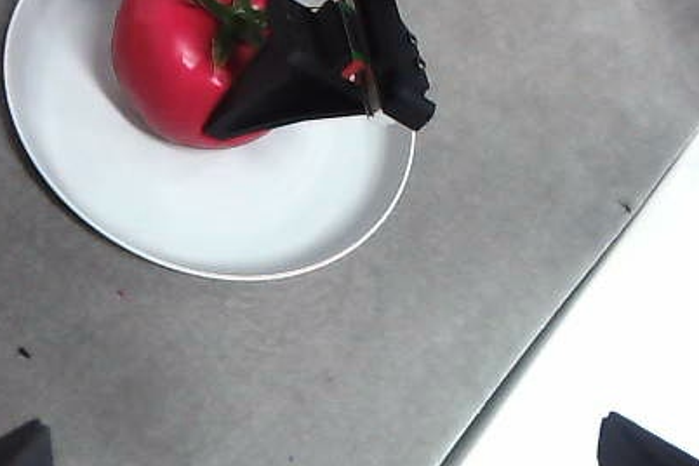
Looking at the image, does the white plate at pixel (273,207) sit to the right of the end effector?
No
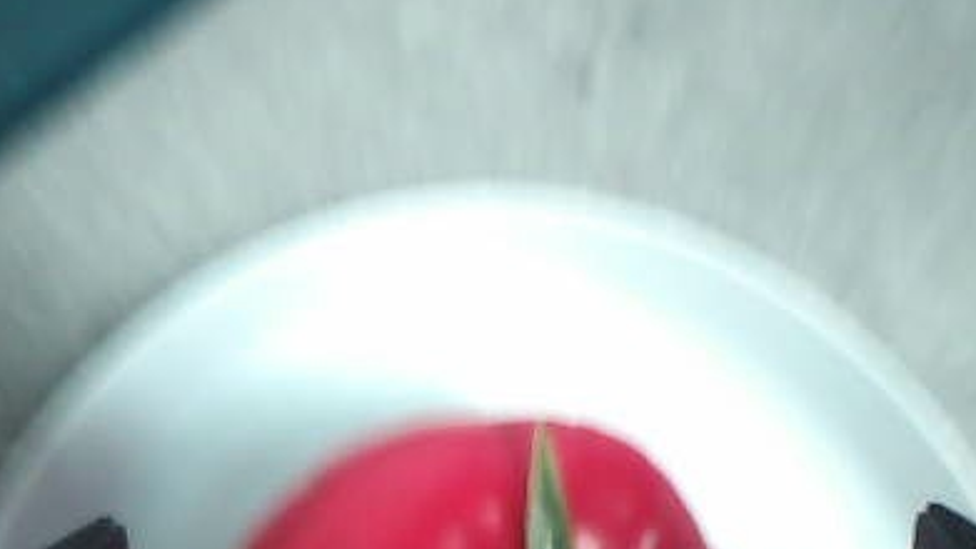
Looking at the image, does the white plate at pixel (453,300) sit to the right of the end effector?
No
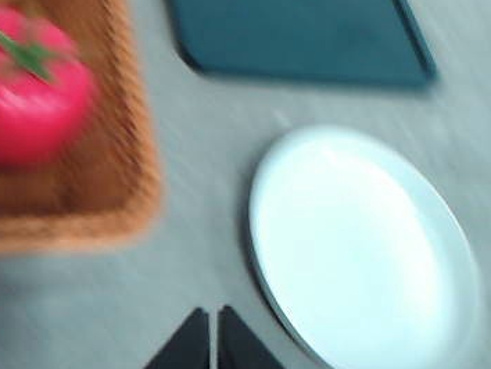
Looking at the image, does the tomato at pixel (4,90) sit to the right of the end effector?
No
